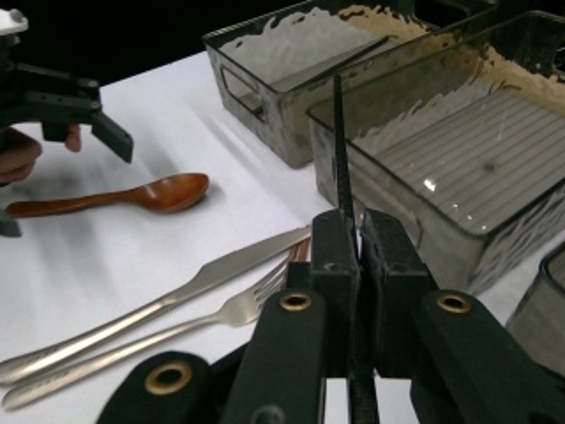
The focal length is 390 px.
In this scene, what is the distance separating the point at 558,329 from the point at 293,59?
1.268ft

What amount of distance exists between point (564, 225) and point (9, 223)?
0.36 m

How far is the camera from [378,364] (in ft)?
0.25

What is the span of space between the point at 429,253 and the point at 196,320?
5.98 inches

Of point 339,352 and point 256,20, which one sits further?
point 256,20

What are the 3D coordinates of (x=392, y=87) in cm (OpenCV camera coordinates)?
(8.9, -10.0, 30.3)

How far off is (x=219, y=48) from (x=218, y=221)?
194mm

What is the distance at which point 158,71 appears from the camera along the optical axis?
518 mm

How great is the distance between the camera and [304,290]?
0.235ft

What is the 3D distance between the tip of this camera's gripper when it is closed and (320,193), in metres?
0.21

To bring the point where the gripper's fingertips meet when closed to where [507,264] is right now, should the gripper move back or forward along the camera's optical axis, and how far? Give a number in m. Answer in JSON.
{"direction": "forward", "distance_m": 0.114}

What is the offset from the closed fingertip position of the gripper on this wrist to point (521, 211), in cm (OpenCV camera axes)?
(10.1, -0.7, 7.1)

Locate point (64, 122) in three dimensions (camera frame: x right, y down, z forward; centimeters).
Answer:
(-17.1, -7.0, 31.6)

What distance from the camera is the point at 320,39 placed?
1.489 ft

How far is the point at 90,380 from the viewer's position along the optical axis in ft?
0.79

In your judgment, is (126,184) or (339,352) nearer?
(339,352)

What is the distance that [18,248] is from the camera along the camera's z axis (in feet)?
1.08

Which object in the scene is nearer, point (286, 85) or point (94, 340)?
point (94, 340)

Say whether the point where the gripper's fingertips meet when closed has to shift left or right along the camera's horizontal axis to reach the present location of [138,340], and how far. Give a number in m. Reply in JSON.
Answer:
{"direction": "left", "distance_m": 0.108}

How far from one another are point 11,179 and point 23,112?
2.95 inches

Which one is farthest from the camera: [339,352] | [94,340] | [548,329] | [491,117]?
[491,117]

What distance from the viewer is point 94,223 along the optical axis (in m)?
0.34

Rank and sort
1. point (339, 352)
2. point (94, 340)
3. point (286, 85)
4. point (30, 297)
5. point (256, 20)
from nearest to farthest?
point (339, 352) < point (94, 340) < point (30, 297) < point (256, 20) < point (286, 85)

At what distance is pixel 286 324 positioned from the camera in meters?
0.06

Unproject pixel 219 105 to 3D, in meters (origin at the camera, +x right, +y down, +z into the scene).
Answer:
(-0.069, -0.120, 0.440)

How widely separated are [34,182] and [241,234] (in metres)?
0.23

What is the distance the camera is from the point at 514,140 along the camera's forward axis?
1.072ft
